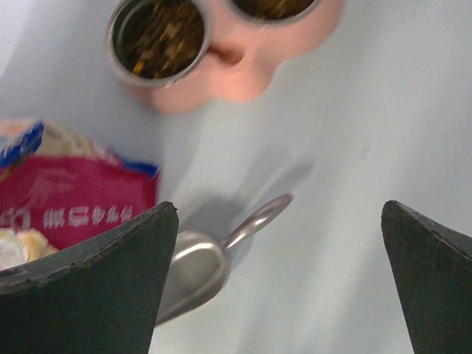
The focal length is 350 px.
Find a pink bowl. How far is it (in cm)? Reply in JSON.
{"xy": [232, 77], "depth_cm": 39.4}
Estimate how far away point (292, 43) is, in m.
0.413
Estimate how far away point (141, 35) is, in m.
0.432
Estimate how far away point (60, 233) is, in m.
0.296
